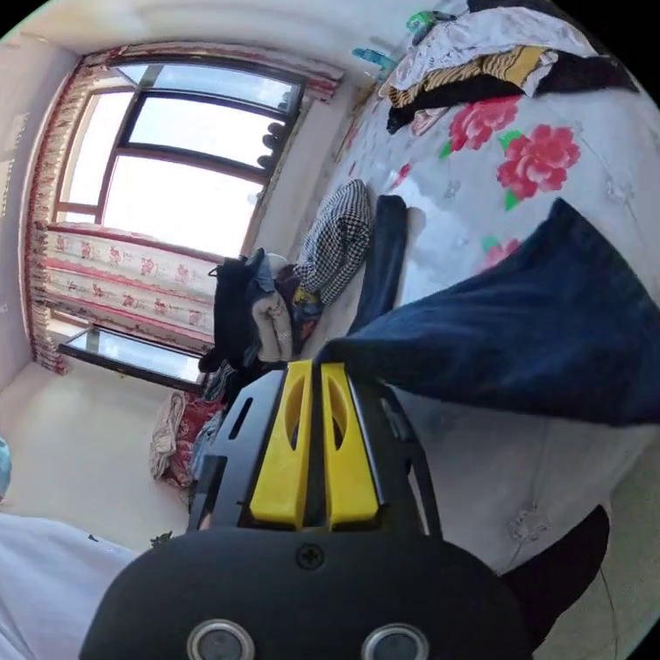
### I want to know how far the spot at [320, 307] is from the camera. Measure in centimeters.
About 76.9 centimeters from the camera.

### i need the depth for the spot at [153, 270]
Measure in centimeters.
Maybe 162.0 centimeters.

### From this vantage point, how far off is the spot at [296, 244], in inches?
69.6 inches from the camera.

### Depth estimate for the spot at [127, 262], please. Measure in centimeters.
Looks like 154.0 centimeters.

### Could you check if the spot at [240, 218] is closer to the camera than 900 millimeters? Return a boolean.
false

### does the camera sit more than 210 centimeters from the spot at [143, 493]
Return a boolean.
false

